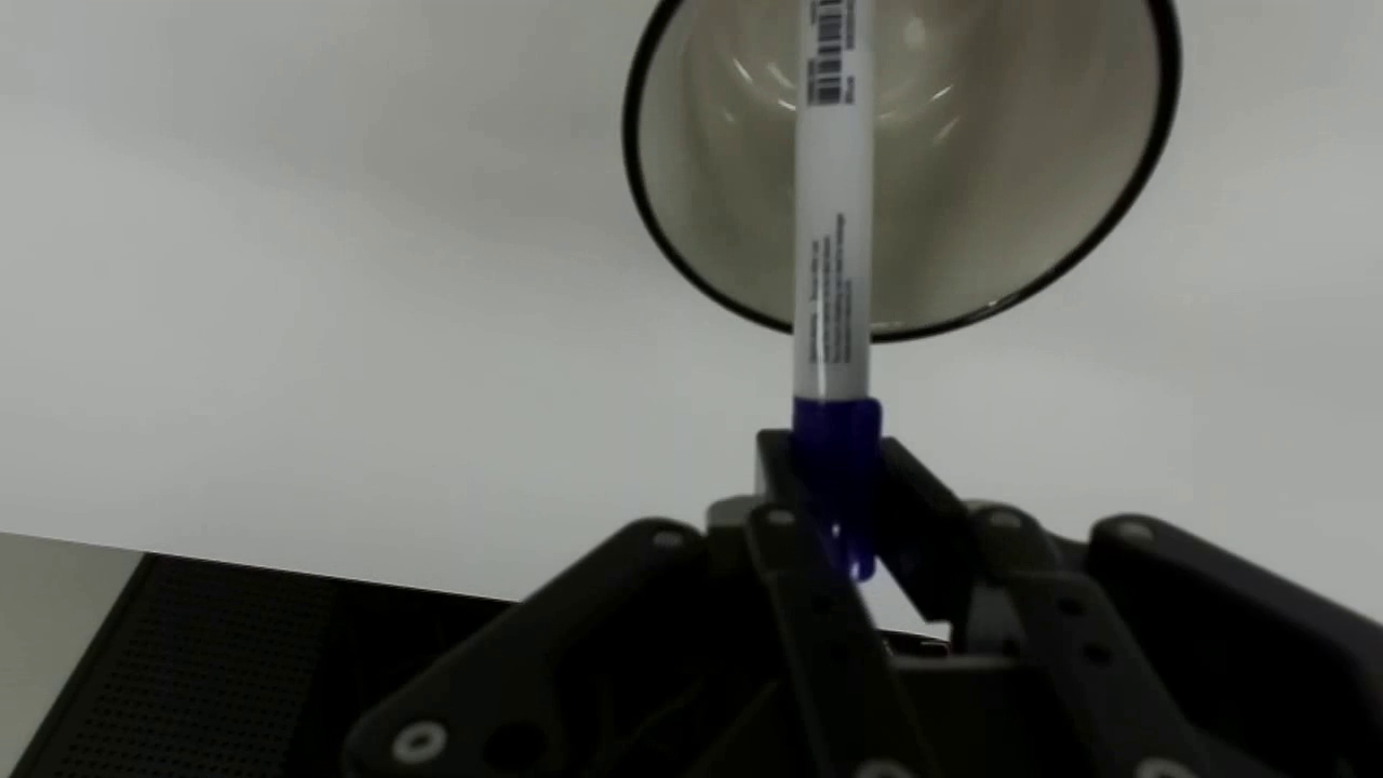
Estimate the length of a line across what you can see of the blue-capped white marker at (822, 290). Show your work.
Real span: about 1.5 cm
Edge pixels: (795, 290), (870, 290)
Span in pixels = 870 - 795 = 75 px
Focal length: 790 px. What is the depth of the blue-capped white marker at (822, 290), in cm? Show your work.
Distance = focal length * real span / span in pixels = 790 * 1.5 / 75 = 15.8 cm
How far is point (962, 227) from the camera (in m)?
0.191
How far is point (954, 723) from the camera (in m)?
0.087
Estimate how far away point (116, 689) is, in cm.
68.4
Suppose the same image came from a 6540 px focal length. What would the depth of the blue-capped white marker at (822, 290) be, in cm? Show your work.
Distance = focal length * real span / span in pixels = 6540 * 1.5 / 75 = 130.8 cm
